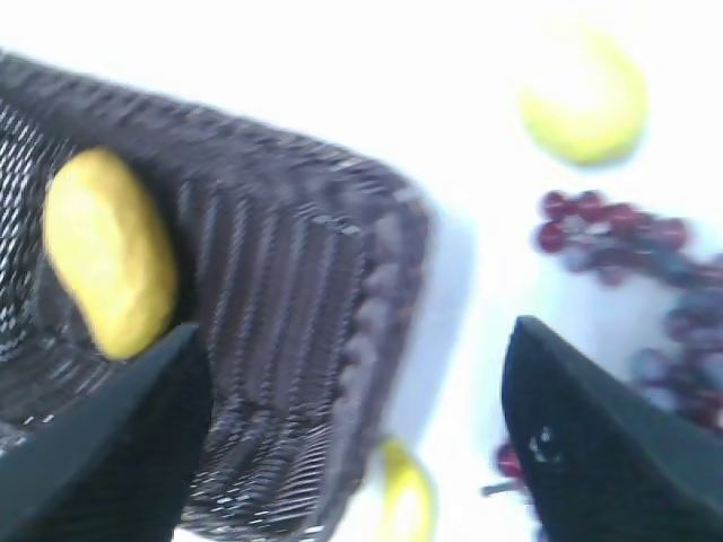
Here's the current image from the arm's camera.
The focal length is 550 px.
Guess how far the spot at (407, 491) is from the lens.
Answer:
34.0cm.
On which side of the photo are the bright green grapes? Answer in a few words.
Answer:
They're dark red, on the right
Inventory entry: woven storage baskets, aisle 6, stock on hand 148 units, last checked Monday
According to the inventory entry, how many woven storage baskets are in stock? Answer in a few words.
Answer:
148 units
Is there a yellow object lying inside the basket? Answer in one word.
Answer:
Yes
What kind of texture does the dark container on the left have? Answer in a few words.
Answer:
A woven, wicker-like texture
